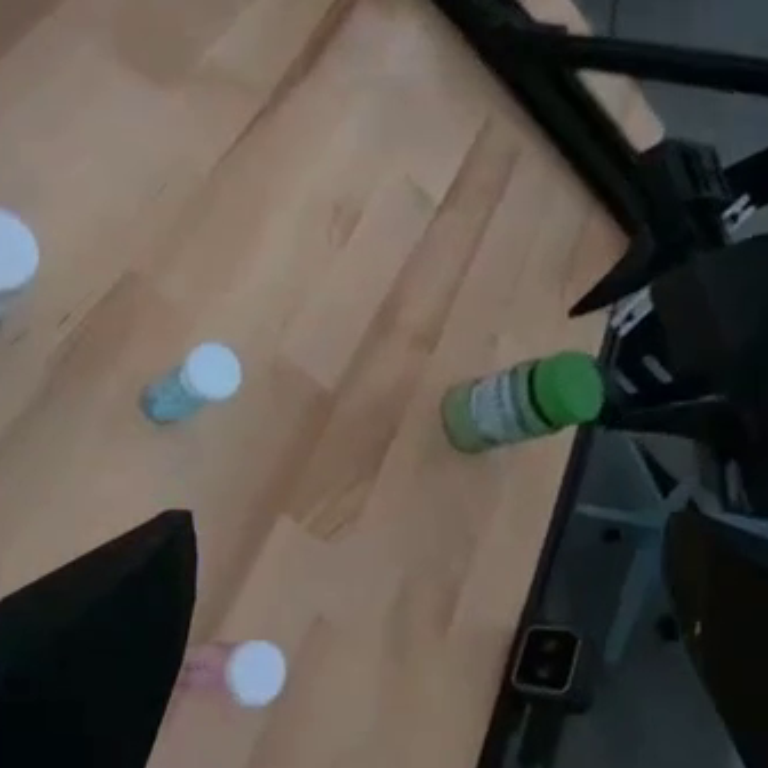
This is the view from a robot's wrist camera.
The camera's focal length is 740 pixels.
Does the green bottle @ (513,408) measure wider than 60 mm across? No.
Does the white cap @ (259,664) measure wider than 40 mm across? No.
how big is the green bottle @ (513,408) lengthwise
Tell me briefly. It measures roughly 107 mm.
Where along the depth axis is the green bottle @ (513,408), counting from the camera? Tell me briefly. Somewhere near 456 mm.
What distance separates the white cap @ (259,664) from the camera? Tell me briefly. 316 mm or so.
